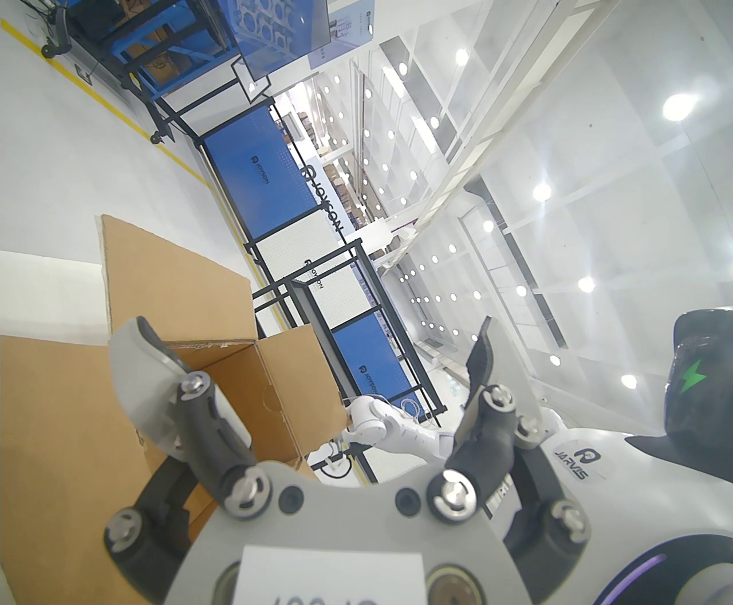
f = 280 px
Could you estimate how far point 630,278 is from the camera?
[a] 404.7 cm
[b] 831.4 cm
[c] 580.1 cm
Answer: [a] 404.7 cm
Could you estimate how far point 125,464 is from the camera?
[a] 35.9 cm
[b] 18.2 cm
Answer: [b] 18.2 cm
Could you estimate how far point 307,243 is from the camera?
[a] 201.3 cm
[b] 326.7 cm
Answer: [b] 326.7 cm
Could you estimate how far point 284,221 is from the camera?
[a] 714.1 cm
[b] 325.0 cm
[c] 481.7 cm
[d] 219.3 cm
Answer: [b] 325.0 cm
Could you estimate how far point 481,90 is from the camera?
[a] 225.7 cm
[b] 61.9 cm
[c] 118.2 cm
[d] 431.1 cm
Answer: [d] 431.1 cm
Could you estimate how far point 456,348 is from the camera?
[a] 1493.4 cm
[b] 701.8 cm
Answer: [b] 701.8 cm
